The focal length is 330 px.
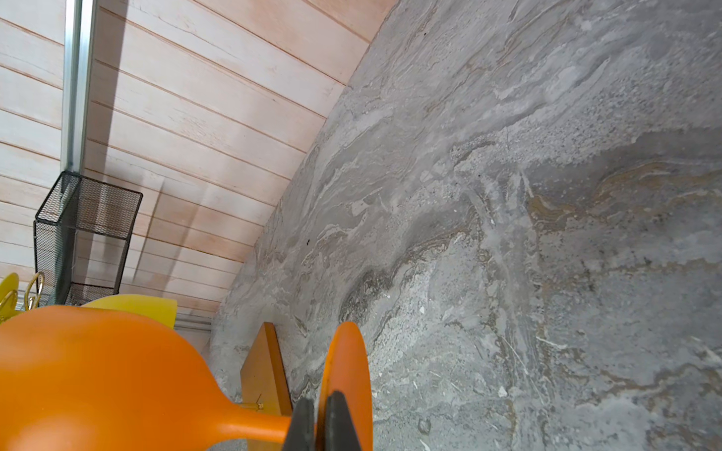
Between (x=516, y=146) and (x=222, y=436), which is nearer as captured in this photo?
(x=222, y=436)

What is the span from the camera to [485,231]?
0.28m

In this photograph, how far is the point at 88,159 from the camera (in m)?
0.56

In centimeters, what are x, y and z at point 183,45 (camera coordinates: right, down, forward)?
(-27.4, -25.7, 47.7)

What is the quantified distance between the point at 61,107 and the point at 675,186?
744mm

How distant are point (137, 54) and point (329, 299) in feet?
1.49

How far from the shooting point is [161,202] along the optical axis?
0.66 m

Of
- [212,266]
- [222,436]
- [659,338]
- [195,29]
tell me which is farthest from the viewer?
[212,266]

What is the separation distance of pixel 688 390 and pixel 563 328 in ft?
0.18

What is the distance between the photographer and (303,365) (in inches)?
18.06

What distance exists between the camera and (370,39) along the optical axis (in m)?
0.53

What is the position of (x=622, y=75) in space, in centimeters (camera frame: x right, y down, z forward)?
(15.7, -8.5, 22.9)

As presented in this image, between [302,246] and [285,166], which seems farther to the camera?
[285,166]

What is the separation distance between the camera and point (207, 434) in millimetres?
124

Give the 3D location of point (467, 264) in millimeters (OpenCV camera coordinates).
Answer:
(83, 30, 285)

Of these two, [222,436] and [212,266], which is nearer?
[222,436]

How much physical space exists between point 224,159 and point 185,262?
1.042 ft

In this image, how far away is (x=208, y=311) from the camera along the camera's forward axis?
94.7 cm

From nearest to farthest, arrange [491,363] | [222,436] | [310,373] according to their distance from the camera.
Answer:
[222,436] → [491,363] → [310,373]

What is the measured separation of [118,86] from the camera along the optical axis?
0.49m

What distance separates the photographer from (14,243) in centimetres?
63.2

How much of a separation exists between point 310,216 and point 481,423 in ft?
1.25

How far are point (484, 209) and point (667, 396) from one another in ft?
0.47
